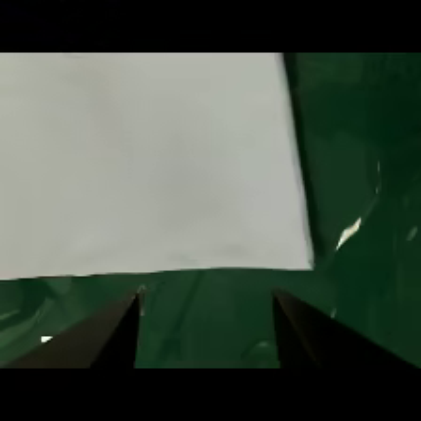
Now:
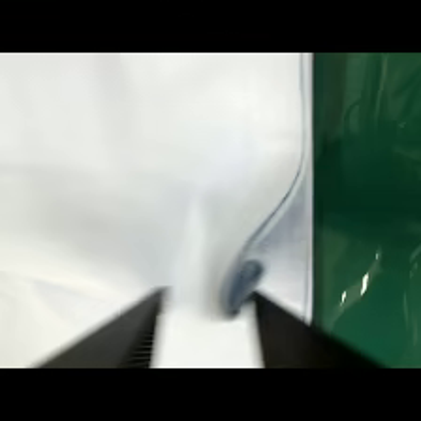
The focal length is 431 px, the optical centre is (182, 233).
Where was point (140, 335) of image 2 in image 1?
on the gripper
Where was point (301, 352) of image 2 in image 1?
on the gripper
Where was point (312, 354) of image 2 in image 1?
on the gripper
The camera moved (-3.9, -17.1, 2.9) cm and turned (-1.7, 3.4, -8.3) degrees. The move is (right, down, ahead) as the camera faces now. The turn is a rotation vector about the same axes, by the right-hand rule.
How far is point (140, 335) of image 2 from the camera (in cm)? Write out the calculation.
Same point in image 1: it moves with the camera, so can't triangulate
Depth ≈ 12.3 cm
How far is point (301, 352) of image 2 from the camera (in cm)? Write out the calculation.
Same point in image 1: it moves with the camera, so can't triangulate
Depth ≈ 10.9 cm
